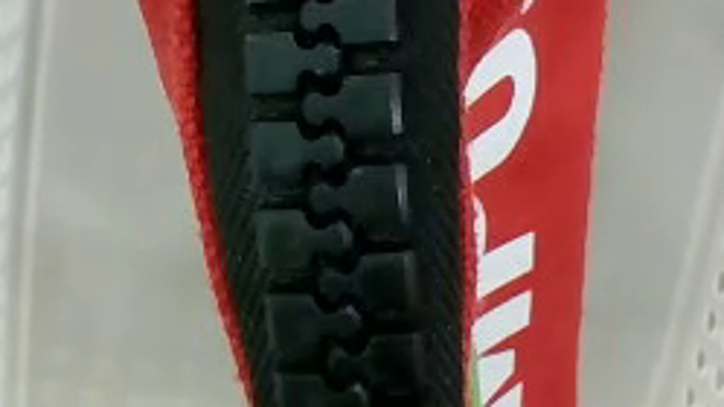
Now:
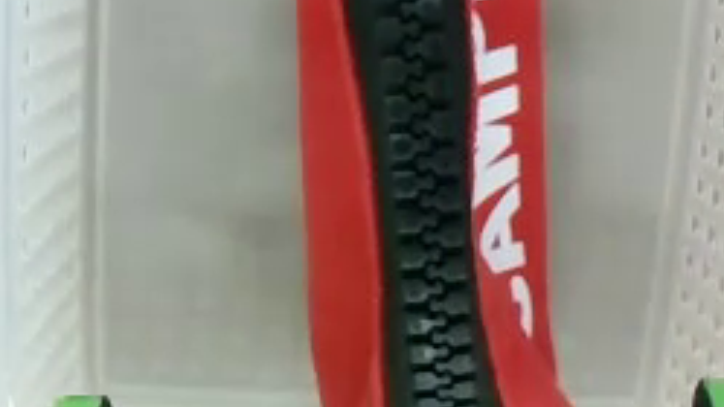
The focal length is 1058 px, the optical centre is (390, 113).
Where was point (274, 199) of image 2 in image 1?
hidden
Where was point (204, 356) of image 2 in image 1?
out of view
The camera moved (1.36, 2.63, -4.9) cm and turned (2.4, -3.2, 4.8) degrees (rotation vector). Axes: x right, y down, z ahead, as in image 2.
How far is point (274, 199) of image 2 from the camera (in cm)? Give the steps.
In image 1: hidden, so can't triangulate
Depth ~ 32.2 cm
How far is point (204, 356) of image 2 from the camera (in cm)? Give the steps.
In image 1: out of view, so can't triangulate
Depth ~ 32.8 cm
